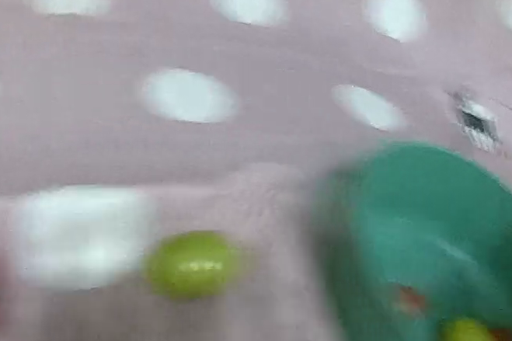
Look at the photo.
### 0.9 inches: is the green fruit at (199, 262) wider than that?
yep

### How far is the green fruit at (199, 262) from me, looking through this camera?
0.254 metres

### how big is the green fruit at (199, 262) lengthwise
0.052 metres

